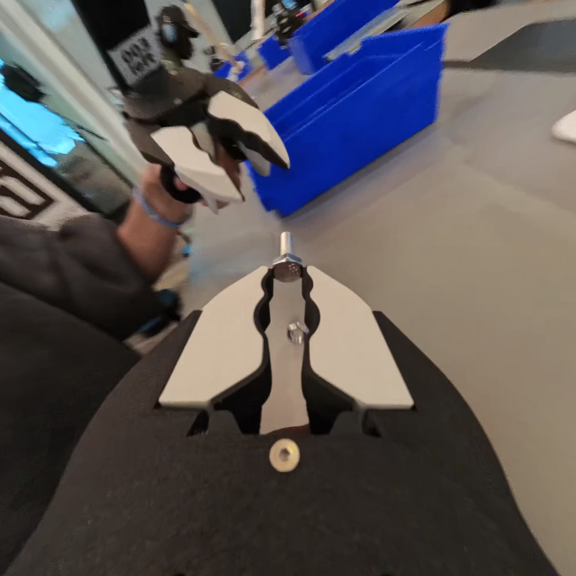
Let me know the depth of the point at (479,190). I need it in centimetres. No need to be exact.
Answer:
25 centimetres
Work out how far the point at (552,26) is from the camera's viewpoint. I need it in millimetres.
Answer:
356 millimetres
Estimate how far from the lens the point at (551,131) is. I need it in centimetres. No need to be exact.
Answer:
25 centimetres
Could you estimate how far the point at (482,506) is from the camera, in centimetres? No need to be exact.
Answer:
5 centimetres
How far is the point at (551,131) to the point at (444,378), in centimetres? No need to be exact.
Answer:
35 centimetres
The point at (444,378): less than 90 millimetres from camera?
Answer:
yes
